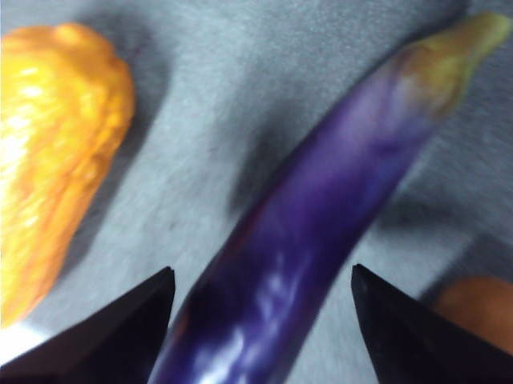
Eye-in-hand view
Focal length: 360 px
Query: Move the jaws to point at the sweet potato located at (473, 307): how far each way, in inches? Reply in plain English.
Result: Needs 2.7 inches right and 0.3 inches down to point at the sweet potato located at (473, 307).
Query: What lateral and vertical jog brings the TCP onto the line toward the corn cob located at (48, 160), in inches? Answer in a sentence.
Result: Adjust 2.8 inches left and 1.5 inches up.
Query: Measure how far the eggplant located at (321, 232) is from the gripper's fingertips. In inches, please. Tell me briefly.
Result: 1.0 inches, roughly.
